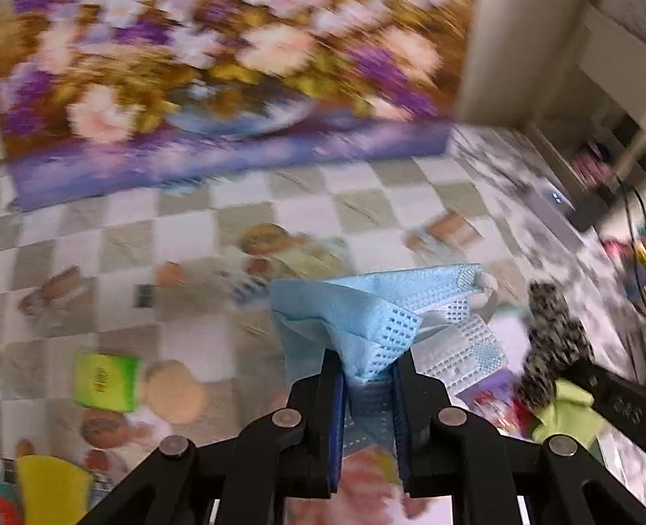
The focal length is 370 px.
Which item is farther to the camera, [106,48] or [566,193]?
[566,193]

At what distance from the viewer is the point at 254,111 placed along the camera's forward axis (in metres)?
0.374

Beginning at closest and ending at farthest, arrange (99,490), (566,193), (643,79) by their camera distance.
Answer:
(99,490)
(643,79)
(566,193)

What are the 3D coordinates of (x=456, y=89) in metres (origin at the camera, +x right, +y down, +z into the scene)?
(0.170, -0.228, 0.412)

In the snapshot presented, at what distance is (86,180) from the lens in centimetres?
36.2

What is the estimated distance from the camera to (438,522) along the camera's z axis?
234 mm

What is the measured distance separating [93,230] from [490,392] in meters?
0.437

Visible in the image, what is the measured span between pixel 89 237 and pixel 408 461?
0.403m

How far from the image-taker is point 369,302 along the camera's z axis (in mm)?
101

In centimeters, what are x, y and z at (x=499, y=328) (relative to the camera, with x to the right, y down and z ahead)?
(18.1, 7.0, 34.0)

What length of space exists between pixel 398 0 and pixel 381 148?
192 mm

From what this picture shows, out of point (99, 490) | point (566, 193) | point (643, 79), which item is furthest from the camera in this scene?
point (566, 193)

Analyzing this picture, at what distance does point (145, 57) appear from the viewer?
298 mm

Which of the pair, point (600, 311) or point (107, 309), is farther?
point (600, 311)

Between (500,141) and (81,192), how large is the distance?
628mm

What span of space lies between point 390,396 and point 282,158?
1.203 feet

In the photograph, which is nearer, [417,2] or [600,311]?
[417,2]

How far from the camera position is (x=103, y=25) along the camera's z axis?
25.9 cm

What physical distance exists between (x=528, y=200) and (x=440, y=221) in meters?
0.159

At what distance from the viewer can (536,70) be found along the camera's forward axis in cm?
49.1

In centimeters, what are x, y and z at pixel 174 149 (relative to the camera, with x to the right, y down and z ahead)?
(-17.2, -12.6, 37.6)

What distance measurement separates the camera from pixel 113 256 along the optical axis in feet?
1.116

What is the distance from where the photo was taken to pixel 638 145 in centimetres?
36.9
